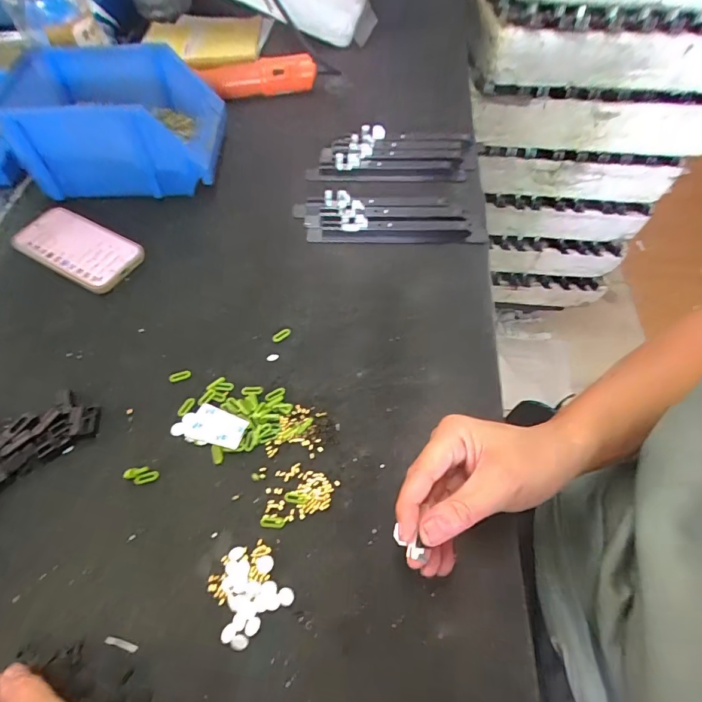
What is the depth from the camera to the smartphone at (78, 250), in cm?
48.8
